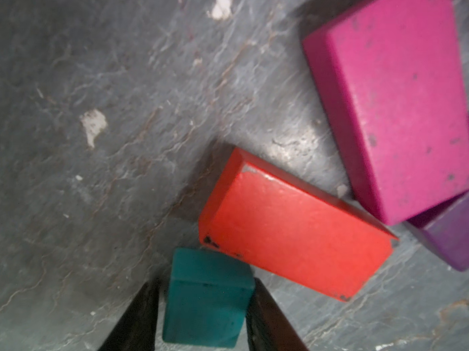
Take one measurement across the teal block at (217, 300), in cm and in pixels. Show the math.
Physical size ≈ 2.9 cm
Edges: (168, 293), (248, 305)
Apparent size = √((248 - 168)² + (305 - 293)²) = 81 px
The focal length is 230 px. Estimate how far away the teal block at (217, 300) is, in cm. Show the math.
Distance = focal length × physical size / apparent size = 230 × 2.9 / 81 = 8.2 cm
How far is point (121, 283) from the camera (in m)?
0.095
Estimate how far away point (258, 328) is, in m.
0.076
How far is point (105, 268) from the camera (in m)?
0.092
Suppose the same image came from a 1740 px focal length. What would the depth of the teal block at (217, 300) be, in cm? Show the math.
Distance = focal length × physical size / apparent size = 1740 × 2.9 / 81 = 62.3 cm
